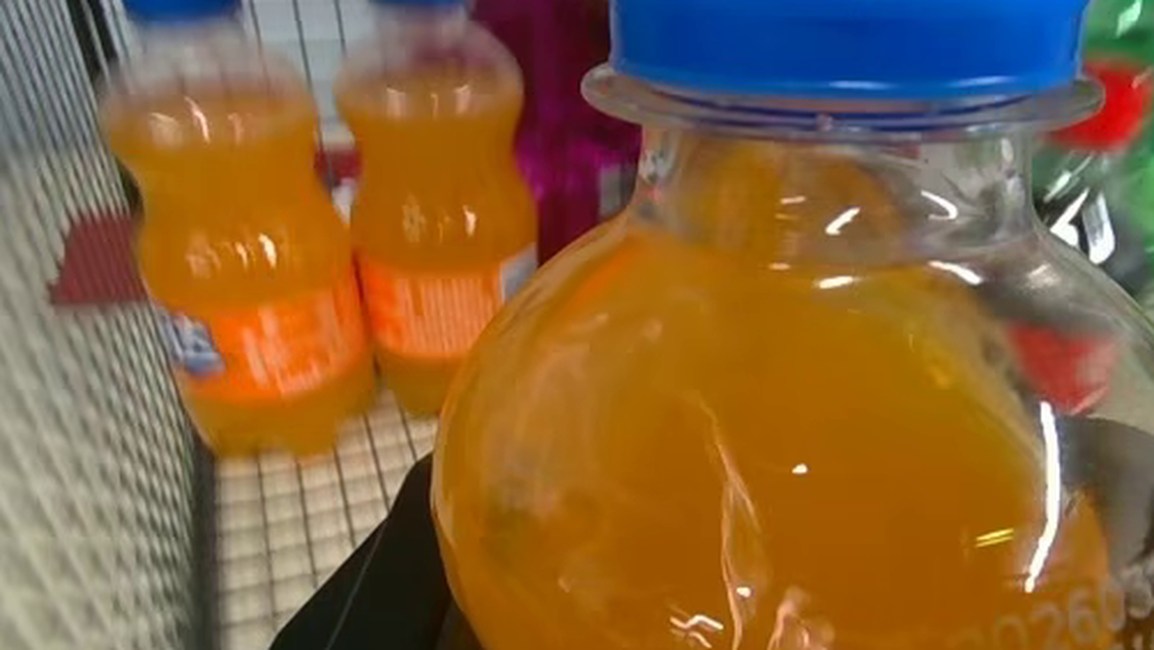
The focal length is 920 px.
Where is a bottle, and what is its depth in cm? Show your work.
Position in the image: (206, 116)
Edge pixels: (141, 222), (317, 175)
Apparent span = sqrt((317 - 141)^2 + (222 - 175)^2) = 182 px
Physical span ≈ 5.5 cm
Distance = focal length * physical span / apparent span = 920 * 5.5 / 182 = 27.8 cm
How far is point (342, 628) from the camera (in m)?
0.066
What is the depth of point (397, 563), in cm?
7.2
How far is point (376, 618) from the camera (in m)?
0.067
